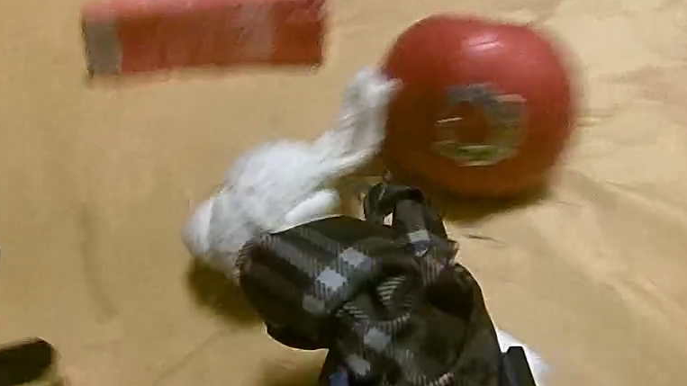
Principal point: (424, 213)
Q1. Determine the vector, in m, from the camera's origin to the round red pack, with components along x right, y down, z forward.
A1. (0.019, -0.035, 0.181)

